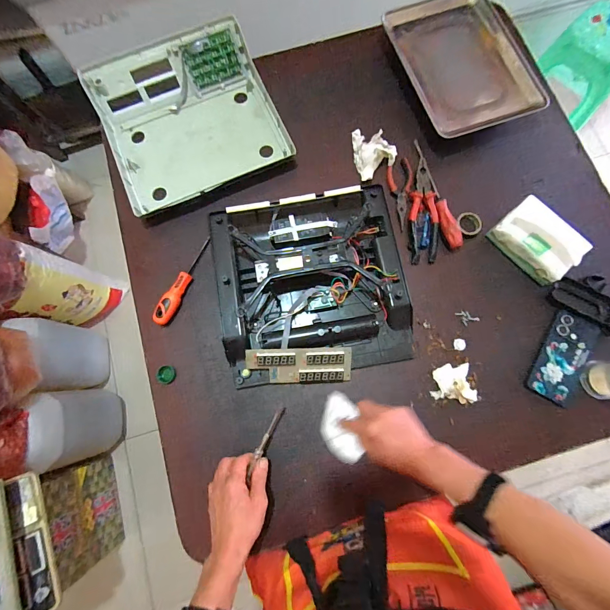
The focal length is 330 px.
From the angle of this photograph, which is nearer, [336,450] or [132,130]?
[336,450]

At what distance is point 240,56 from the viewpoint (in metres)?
0.73

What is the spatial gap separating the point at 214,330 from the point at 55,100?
5.038 ft

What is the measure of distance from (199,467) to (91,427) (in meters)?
0.78

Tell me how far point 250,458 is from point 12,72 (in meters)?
1.78

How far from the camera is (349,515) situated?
552 mm

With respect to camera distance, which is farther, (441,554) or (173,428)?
(173,428)

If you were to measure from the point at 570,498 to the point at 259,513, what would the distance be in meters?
1.27

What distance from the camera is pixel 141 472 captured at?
1284mm

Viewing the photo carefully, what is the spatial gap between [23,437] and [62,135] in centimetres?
136.9

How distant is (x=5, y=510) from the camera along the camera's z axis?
2.520 feet

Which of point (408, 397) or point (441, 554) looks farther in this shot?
point (408, 397)

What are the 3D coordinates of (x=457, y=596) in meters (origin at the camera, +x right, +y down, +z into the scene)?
(0.171, 0.327, 0.374)

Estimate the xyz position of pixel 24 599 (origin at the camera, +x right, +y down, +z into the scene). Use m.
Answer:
(-0.628, 0.659, 0.746)

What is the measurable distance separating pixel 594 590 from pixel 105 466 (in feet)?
4.59

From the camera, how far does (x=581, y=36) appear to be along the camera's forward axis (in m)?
1.15

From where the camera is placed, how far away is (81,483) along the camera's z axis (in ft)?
3.58

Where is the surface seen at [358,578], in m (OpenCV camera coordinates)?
(0.062, 0.316, 0.386)

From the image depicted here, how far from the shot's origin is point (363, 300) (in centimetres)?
60.8

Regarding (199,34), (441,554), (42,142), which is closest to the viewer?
(441,554)

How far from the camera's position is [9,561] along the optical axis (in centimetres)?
73.8

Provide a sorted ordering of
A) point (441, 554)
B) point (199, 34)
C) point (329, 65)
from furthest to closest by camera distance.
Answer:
point (329, 65)
point (199, 34)
point (441, 554)

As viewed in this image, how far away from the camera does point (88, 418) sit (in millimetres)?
1102
